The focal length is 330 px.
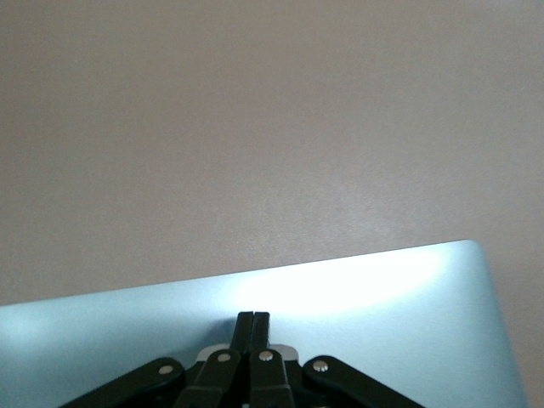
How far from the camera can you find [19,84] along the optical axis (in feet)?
0.693

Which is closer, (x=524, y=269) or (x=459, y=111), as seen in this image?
(x=524, y=269)

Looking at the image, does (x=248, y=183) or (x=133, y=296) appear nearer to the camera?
(x=133, y=296)

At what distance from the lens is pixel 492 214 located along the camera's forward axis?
23.6 cm

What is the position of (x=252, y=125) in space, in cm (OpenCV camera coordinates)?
(-1.6, -5.7, 22.7)

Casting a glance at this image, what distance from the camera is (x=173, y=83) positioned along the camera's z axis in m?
0.226

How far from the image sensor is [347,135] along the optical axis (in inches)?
9.27

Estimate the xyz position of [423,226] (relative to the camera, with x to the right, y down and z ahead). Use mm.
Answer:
(103, 13, 226)

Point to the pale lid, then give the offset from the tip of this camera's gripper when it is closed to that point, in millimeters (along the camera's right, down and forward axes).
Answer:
[399,306], offset (89, 0, 42)

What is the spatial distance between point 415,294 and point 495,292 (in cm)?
6.2

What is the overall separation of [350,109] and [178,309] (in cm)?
17.9

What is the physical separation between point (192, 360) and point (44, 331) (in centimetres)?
8.0

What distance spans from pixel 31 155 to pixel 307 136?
0.577ft

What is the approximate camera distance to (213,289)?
7.60 inches

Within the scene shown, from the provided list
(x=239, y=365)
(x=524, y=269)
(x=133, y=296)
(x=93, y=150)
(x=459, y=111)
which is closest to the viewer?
(x=239, y=365)

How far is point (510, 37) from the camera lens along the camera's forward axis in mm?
280

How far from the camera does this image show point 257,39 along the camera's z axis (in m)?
0.245

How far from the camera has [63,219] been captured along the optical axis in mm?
195
